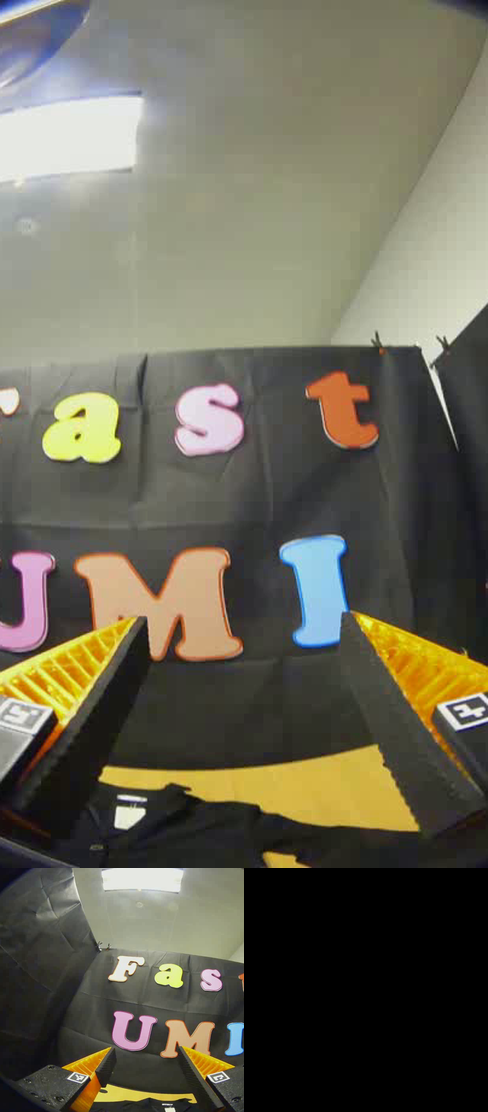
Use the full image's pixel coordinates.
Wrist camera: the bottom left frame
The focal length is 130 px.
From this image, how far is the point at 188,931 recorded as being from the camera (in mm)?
1943

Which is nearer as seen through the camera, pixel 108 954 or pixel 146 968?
pixel 146 968

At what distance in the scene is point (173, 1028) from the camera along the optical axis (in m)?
0.693

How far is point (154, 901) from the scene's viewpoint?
1.685m

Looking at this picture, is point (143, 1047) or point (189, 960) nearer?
point (143, 1047)

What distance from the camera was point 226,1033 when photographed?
0.535 meters

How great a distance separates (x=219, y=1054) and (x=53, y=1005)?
117.7 centimetres

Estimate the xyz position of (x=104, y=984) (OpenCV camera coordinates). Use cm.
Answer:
(-15.4, -5.6, 106.6)

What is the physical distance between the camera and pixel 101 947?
147.8cm

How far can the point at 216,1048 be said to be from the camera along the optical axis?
0.527 m

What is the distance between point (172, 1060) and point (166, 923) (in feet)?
8.059

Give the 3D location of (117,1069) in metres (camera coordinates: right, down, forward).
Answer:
(-0.059, 0.570, 0.652)

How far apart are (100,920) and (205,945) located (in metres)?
2.409

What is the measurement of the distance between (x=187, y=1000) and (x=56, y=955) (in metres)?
0.976

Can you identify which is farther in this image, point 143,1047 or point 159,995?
point 159,995

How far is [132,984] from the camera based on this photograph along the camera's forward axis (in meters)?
0.978

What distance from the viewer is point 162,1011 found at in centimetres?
77.8

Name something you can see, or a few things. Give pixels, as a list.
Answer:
- counter [128,1092]
